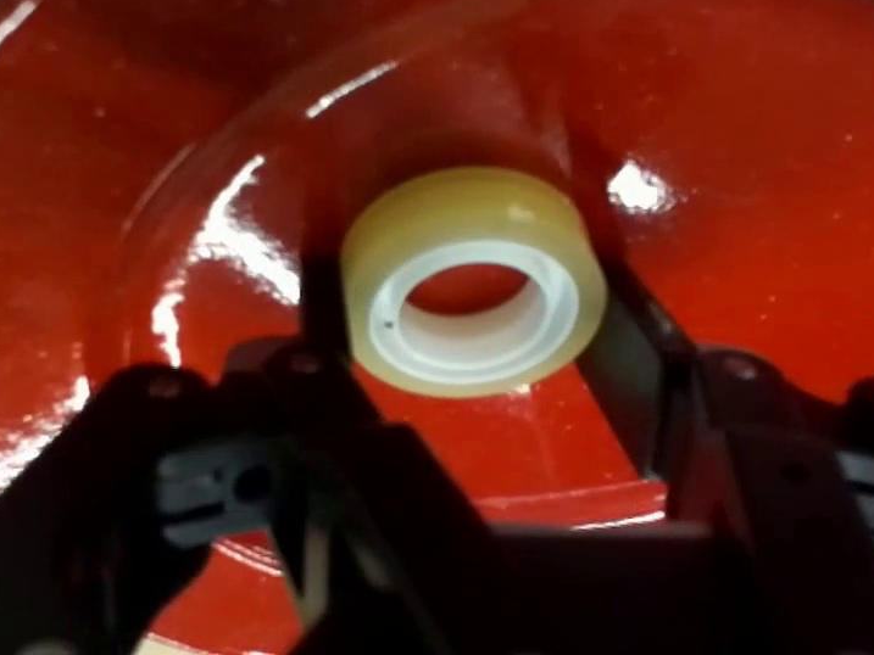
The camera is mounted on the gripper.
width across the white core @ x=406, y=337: 0.036 meters
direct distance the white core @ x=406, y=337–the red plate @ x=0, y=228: 0.072 meters
